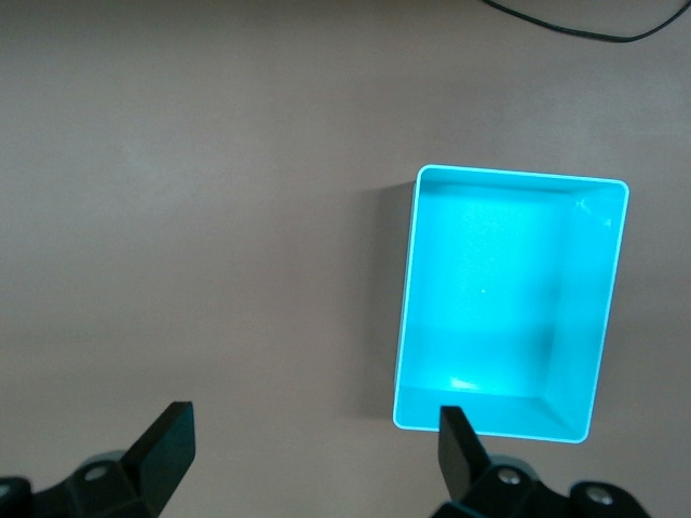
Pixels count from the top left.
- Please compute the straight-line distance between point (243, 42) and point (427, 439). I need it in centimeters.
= 61.8
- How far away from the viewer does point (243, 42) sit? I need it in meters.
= 0.552
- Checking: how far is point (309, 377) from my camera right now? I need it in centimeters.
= 61.2
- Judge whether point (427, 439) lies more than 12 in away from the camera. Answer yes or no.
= Yes
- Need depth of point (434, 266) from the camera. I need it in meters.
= 0.584
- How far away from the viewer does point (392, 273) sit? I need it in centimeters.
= 58.8
